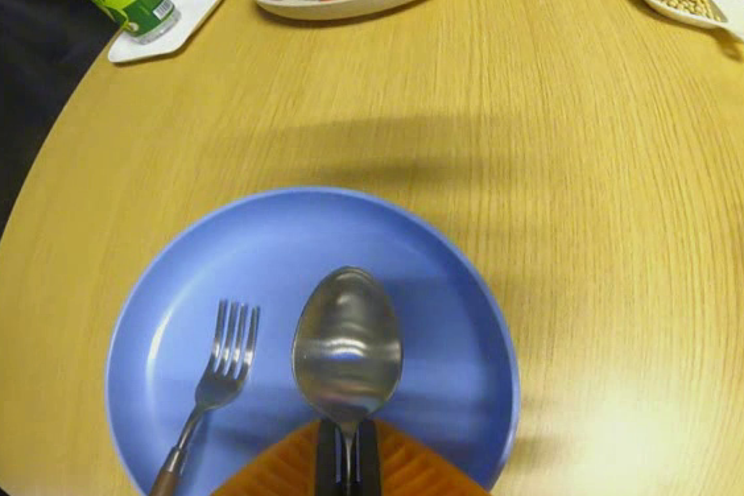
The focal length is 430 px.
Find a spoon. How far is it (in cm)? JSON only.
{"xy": [356, 376], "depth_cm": 15.1}
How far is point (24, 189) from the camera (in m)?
0.372
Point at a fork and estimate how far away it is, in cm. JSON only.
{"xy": [239, 317], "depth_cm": 22.3}
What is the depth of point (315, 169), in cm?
25.2
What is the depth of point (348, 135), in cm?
25.3
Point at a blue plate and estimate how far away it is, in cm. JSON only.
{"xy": [268, 244], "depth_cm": 23.1}
